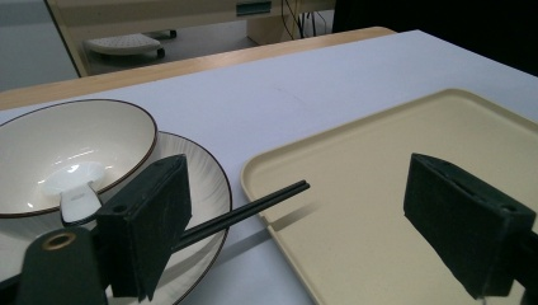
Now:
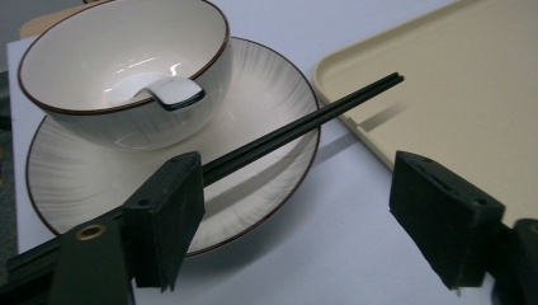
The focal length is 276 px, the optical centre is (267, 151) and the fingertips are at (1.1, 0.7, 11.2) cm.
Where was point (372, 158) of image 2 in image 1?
[279, 257]
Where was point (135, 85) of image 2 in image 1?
[71, 175]
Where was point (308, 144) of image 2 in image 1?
[216, 243]
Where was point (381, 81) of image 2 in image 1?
[292, 186]
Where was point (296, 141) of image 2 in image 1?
[212, 237]
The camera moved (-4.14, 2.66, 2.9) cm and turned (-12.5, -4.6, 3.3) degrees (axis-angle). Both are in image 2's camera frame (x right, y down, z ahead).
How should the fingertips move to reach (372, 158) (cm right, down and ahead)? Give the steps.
In image 1: (279, 257)
Lens distortion: small
With the camera's turn undone = (279, 257) rotated by (12.5, 4.6, -3.3) degrees = (304, 191)
Parallax in x = 304 − 372 = -68 px
Pixels from centre = 304 − 267 = 37 px
Depth = (focal length × move right − pixels from centre × move ahead) ÷ parallax = (276 × (-4.14) − 37 × 2.9) ÷ (-68) = (-1142.64 − 107.3) ÷ (-68) = -1249.94 ÷ (-68) = 18.4 cm
Right of the camera = (x − centre x) × depth ÷ focal length = (372 − 267) × 18.4 ÷ 276 = 7.0 cm
Down from the camera = (y − centre y) × depth ÷ focal length = (158 − 151) × 18.4 ÷ 276 = 0.5 cm
Offset = (right, down, depth) − fingertips = (7.0, 0.5, 18.4) − (1.1, 0.7, 11.2) = (5.9, -0.2, 7.2) cm
Between the fingers? no
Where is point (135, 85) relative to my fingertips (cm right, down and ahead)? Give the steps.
In image 1: (71, 175)
Lens distortion: small
With the camera's turn undone = (71, 175) rotated by (12.5, 4.6, -3.3) degrees = (102, 125)
Parallax in y = 125 − 85 = 40 px
Pixels from centre = 125 − 151 = -26 px
Depth = (focal length × move down − pixels from centre × move ahead) ÷ parallax = (276 × 2.66 − (-26) × 2.9) ÷ 40 = (734.16 − (-75.4)) ÷ 40 = 809.56 ÷ 40 = 20.2 cm
Right of the camera ≈ -9.8 cm
Down from the camera ≈ -4.9 cm
Offset = (right, down, depth) − fingertips = (-9.8, -4.9, 20.2) − (1.1, 0.7, 11.2) = (-10.9, -5.6, 9.0) cm
Between the fingers? no
